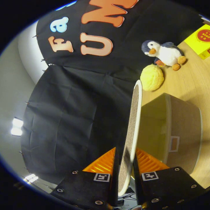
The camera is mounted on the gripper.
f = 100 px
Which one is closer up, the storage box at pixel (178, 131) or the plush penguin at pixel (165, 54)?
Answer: The storage box
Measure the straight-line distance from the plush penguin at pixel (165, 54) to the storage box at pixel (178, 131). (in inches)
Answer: 15.7 in
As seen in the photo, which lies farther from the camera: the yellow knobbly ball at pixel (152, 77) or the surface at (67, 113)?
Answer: The surface at (67, 113)
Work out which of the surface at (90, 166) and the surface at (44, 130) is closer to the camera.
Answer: The surface at (90, 166)
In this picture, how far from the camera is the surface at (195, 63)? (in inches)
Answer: 8.6 in
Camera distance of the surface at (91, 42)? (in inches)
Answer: 26.5 in
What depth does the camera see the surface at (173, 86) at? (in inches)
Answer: 14.3 in
